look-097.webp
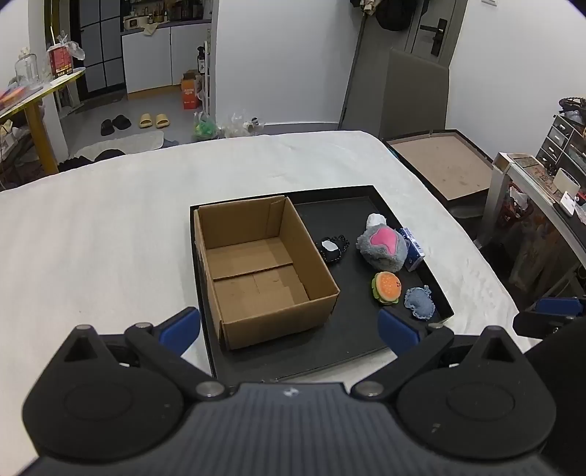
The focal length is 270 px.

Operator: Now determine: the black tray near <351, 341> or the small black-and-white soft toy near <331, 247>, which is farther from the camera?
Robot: small black-and-white soft toy
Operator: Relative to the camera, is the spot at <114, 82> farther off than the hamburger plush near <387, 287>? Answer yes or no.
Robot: yes
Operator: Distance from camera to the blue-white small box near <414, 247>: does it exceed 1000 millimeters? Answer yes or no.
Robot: no
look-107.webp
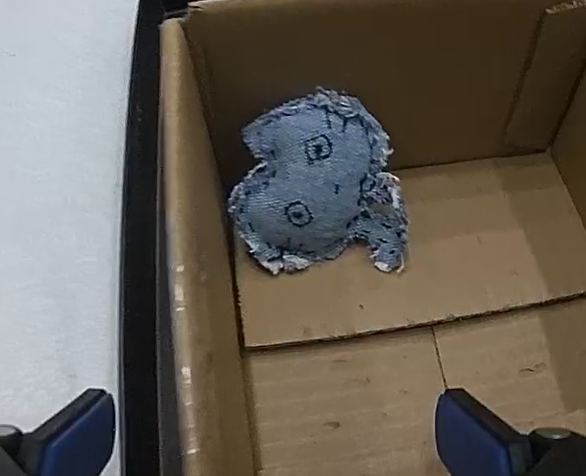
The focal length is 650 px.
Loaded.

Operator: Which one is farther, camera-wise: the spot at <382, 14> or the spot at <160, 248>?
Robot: spot at <160, 248>
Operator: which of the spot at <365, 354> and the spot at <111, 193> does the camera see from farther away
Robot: spot at <111, 193>
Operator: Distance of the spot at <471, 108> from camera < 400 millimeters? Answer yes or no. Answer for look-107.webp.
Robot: yes
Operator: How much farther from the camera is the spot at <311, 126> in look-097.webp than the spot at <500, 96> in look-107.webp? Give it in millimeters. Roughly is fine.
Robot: 1555
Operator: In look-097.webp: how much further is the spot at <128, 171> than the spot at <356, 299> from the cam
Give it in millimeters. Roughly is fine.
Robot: 177
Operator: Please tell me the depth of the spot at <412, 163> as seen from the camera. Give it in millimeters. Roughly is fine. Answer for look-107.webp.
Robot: 253
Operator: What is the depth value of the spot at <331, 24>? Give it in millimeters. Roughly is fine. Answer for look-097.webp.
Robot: 1239
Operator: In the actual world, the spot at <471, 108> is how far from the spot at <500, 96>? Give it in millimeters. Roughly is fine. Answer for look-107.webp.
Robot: 12
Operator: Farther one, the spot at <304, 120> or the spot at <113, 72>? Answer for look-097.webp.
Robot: spot at <113, 72>
